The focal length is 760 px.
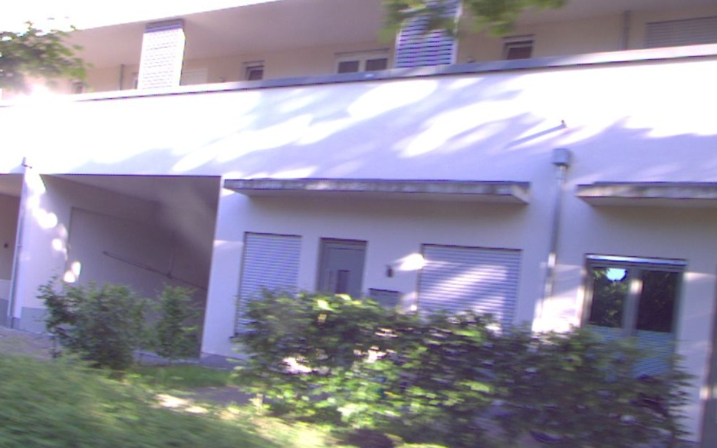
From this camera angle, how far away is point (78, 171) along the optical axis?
17.4 metres

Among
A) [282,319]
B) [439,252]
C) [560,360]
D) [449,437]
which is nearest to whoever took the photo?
[560,360]

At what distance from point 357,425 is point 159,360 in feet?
26.4

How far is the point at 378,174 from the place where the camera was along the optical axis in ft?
42.4

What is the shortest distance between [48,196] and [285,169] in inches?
297

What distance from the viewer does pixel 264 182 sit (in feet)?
43.9

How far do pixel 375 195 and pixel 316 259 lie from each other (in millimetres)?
1698

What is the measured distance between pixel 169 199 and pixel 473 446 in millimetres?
13221

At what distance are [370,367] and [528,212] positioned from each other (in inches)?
174

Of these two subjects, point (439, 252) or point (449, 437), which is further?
point (439, 252)

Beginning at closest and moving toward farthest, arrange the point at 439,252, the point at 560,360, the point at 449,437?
the point at 560,360
the point at 449,437
the point at 439,252

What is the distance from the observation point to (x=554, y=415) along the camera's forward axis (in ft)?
23.2

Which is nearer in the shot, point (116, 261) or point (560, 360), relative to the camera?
point (560, 360)

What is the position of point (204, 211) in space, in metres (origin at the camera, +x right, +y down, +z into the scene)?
(-4.22, -0.31, 21.15)

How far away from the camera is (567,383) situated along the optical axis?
22.6 feet

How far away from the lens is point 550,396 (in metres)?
7.06

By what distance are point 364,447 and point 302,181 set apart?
667 centimetres

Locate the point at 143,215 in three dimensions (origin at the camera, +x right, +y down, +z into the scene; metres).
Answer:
(-5.84, -0.17, 20.89)

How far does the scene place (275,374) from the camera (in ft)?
29.1

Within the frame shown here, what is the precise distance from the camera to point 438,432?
909 cm

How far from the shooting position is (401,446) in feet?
26.4

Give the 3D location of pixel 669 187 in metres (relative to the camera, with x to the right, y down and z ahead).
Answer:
(4.20, -0.46, 10.29)

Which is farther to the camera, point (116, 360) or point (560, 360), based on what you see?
point (116, 360)
